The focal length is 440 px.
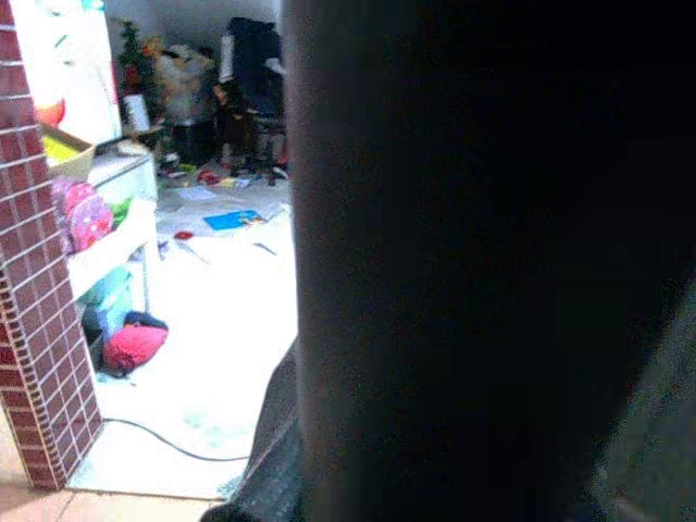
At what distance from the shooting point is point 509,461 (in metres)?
0.070

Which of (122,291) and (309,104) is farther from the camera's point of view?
(122,291)

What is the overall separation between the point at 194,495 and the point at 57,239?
22.94 inches

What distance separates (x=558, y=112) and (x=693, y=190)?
0.064 feet

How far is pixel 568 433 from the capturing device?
0.067 meters

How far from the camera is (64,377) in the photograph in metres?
0.886

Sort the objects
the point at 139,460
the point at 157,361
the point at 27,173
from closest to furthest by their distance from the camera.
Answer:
the point at 27,173 → the point at 139,460 → the point at 157,361

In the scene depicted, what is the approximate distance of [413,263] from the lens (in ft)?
0.199

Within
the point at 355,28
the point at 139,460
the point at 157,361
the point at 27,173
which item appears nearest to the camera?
the point at 355,28

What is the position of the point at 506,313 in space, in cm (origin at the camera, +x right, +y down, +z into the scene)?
(2.2, 0.8, 6.0)

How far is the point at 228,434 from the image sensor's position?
1.061m

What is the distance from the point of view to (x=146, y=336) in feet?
4.249

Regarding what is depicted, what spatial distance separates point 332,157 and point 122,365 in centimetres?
135.1

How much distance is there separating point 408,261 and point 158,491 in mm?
1066

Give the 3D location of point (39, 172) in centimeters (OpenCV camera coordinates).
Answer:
(-53.9, -14.3, 77.3)

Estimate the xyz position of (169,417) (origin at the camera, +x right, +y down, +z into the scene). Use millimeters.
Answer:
(-444, 408, 1097)

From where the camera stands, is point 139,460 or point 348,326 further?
point 139,460

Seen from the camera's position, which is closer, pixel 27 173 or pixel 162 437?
pixel 27 173

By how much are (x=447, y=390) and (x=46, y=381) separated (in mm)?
983

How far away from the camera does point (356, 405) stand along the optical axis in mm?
72

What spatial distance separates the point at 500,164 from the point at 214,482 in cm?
106.3

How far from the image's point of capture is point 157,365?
1.263 metres

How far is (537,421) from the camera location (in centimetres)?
6.7
